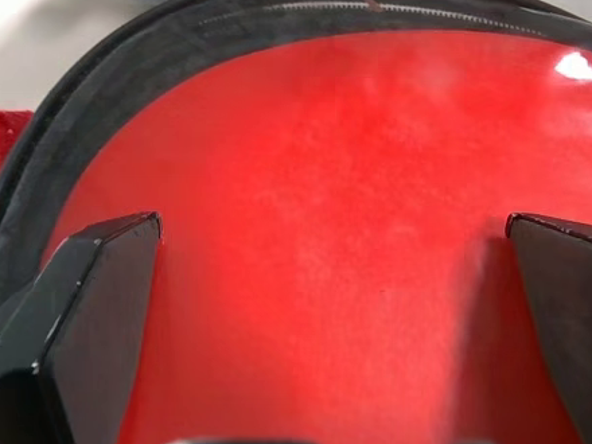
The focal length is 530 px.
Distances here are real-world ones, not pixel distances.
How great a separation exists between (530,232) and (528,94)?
1.87 inches

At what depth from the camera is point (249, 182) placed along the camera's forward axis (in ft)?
0.373

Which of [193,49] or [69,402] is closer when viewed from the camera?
[69,402]

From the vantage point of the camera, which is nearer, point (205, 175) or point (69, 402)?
point (69, 402)

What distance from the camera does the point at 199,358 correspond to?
3.77 inches

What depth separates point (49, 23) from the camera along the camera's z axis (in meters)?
0.180

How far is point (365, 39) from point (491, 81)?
0.113ft

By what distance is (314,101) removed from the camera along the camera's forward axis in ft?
0.414

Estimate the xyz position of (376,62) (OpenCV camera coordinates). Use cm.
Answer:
(2.1, -4.1, 13.4)

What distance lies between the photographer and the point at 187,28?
0.463 feet

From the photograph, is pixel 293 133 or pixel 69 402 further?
pixel 293 133

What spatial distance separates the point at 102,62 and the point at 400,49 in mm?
77

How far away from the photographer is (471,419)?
9.2 cm

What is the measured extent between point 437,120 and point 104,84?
0.270 feet

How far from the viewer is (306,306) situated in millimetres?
100

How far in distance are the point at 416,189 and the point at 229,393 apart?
56 millimetres

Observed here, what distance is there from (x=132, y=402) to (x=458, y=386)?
5.6cm

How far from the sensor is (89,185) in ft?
0.372

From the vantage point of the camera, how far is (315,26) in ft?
0.469

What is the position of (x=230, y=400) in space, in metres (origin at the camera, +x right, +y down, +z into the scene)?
(-0.011, 0.030, 0.093)

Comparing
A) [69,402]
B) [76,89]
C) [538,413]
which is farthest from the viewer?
[76,89]

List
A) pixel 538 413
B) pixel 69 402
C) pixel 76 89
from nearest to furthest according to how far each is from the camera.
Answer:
pixel 69 402, pixel 538 413, pixel 76 89

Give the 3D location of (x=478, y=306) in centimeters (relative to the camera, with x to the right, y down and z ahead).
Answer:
(3.4, 1.6, 10.0)
